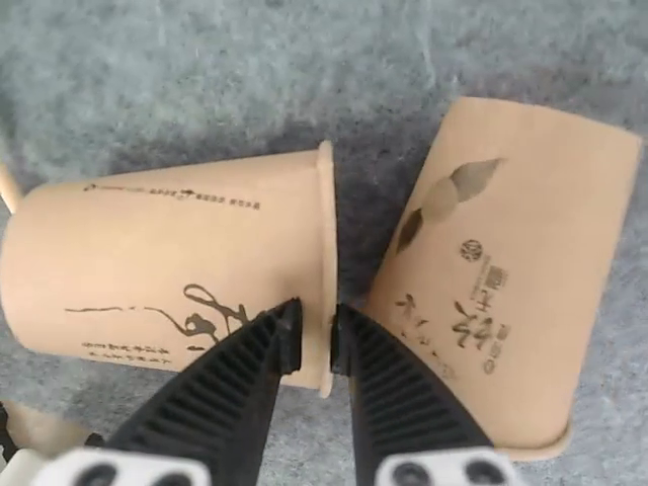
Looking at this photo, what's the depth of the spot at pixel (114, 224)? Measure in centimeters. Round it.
around 14cm
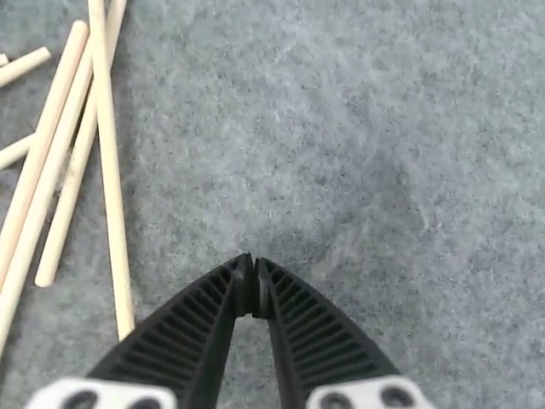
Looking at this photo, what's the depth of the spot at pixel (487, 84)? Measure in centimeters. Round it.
around 21cm
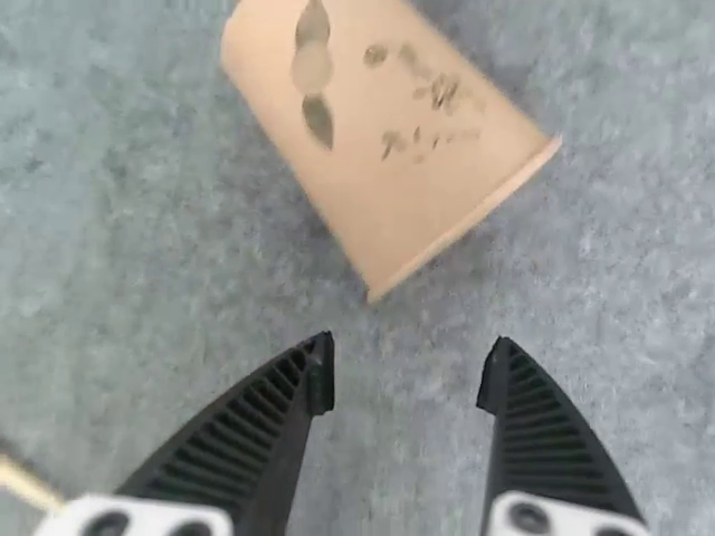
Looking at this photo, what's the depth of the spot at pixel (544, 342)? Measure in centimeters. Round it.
around 20cm
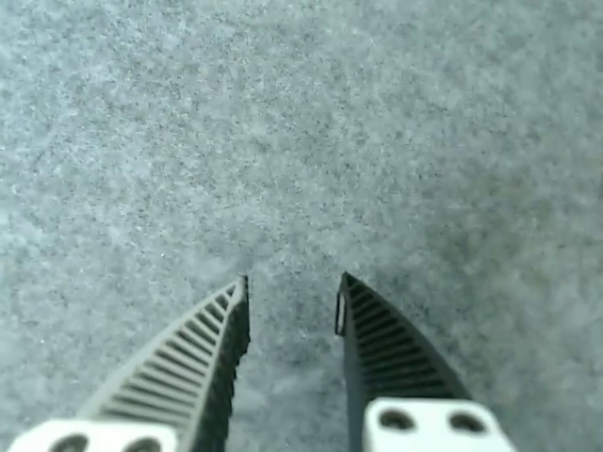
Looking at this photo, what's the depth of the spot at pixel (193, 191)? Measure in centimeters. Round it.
around 15cm
